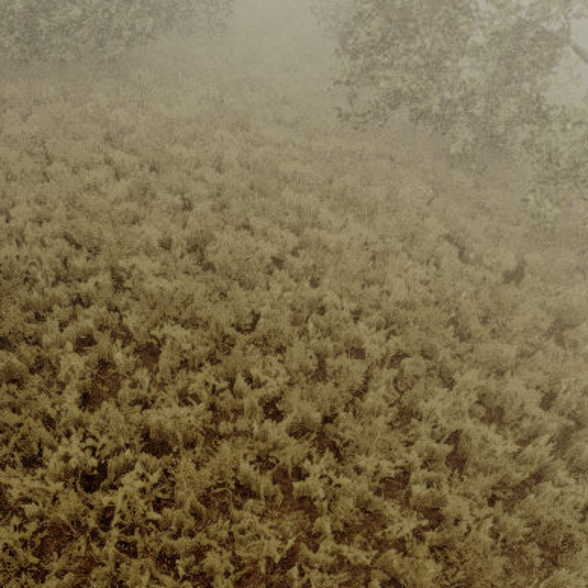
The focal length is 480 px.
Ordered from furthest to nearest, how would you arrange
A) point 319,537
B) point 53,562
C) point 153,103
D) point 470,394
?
1. point 153,103
2. point 470,394
3. point 319,537
4. point 53,562

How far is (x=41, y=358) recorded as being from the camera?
609cm

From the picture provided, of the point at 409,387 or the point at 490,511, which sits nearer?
the point at 490,511

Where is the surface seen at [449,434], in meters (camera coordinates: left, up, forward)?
(-1.88, -1.72, 5.86)

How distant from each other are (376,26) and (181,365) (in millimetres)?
8216

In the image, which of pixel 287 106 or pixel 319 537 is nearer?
pixel 319 537

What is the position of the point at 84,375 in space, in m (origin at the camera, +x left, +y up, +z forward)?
(2.64, -1.03, 5.95)

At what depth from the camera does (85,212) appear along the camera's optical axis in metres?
7.92

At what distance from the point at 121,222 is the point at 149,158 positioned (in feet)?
7.15

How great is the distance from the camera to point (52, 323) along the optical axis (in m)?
6.58

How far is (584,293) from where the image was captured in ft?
26.1

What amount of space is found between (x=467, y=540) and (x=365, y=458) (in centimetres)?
125

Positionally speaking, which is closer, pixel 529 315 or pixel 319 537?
pixel 319 537

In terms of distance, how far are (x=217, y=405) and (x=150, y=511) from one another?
147 centimetres

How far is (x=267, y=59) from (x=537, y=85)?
27.7 ft

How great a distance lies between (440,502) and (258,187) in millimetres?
6758

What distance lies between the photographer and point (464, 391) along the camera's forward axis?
6.18 metres

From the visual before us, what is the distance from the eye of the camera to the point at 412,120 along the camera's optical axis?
12.1 metres

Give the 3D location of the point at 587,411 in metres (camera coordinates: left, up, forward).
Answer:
(-3.70, -1.50, 6.18)

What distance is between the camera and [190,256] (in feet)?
27.0

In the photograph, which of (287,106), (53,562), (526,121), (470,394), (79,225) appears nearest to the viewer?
(53,562)

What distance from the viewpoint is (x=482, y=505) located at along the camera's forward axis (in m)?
5.22

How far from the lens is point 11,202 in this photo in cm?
829
